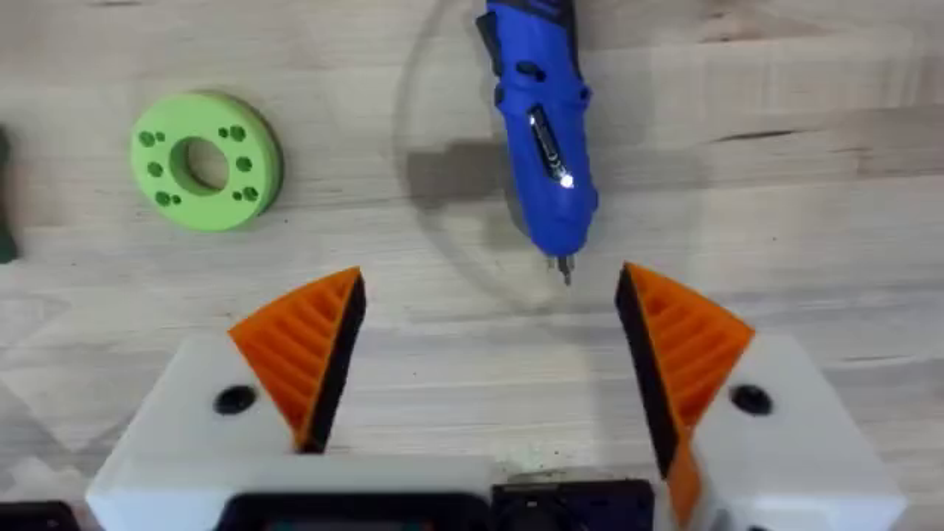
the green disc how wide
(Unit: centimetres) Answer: 9.2 centimeters
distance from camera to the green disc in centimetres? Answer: 33.1 centimeters
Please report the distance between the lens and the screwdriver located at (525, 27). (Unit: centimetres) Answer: 29.5 centimeters
